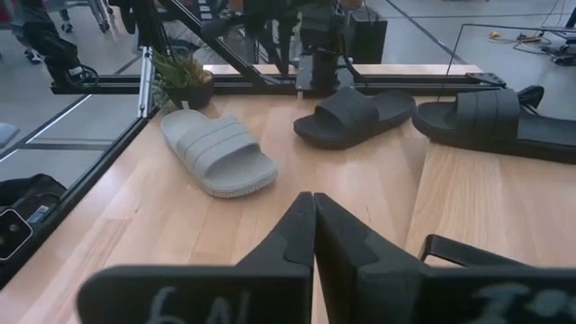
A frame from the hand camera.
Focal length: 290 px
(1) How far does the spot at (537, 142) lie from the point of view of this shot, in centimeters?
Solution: 37.2 centimeters
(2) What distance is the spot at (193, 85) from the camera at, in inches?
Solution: 22.3 inches
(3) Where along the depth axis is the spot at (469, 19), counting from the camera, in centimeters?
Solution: 419.9 centimeters
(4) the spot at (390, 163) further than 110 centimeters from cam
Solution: no
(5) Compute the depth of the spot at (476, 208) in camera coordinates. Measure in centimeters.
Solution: 32.3 centimeters
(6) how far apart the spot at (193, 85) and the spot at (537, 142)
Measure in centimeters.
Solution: 55.3 centimeters
